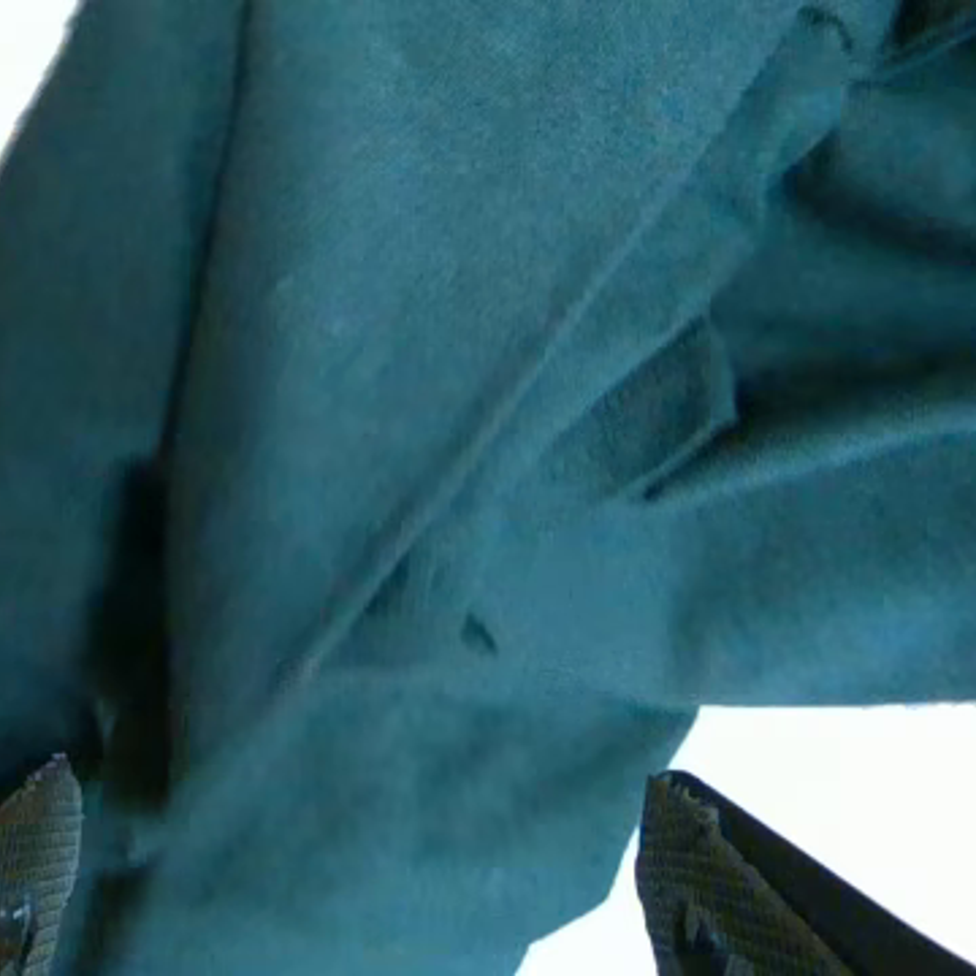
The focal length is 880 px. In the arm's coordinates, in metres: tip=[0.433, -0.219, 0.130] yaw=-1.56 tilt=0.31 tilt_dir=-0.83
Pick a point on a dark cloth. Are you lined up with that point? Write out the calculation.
Dark cloth: pixel (624, 489)
Where the gripper would land: (282, 610)
Offset right in the picture ~ 0.066 m
Offset up in the picture ~ 0.016 m
Picture right, in the arm's axes = (cos(yaw), sin(yaw)) = (cos(-1.56), sin(-1.56)) = (0.011, -1.000)
Picture up, in the arm's axes = (-sin(yaw), cos(yaw)) = (1.000, 0.011)
Move = offset right * picture right + offset up * picture up = 0.066 * (0.011, -1.000) + 0.016 * (1.000, 0.011) = (0.017, -0.066) m
Target = tip + move = (0.433, -0.219) + (0.017, -0.066) = (0.450, -0.285) m
Distance to move = sqrt(0.017**2 + (-0.066)**2) = 0.068 m
Lined up (within 0.02 m)? 0.068 >= 0.02, so no
